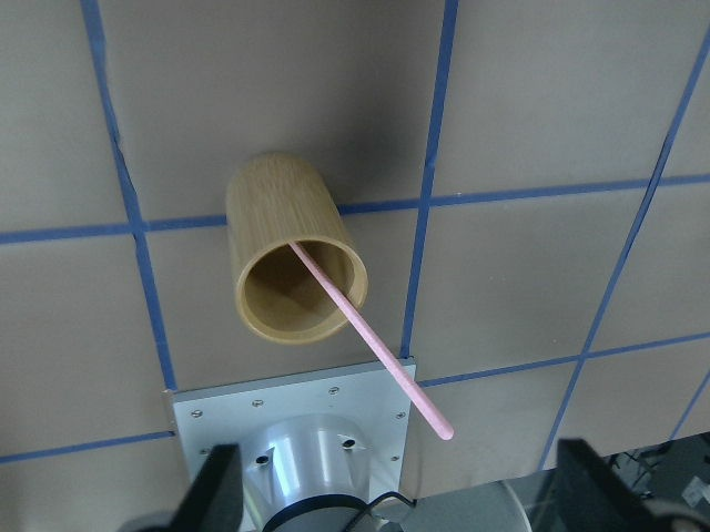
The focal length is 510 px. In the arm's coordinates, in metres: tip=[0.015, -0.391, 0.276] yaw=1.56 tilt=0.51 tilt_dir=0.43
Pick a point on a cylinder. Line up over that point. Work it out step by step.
Cylinder: at (280, 202)
Where the gripper would land: (297, 188)
Gap right in the picture ≈ -0.013 m
Gap up in the picture ≈ -0.003 m
Picture right, in the arm's axes = (cos(yaw), sin(yaw)) = (cos(1.56), sin(1.56)) = (0.011, 1.000)
Picture up, in the arm's axes = (-sin(yaw), cos(yaw)) = (-1.000, 0.011)
Move = gap right × picture right + gap up × picture up = -0.013 × (0.011, 1.000) + (-0.003) × (-1.000, 0.011) = (0.003, -0.013) m
New position = tip + move = (0.015, -0.391) + (0.003, -0.013) = (0.018, -0.404) m
Distance to move = √(0.003² + (-0.013)²) = 0.013 m
Lined up before the move (within 0.02 m)? 0.013 < 0.02, so yes
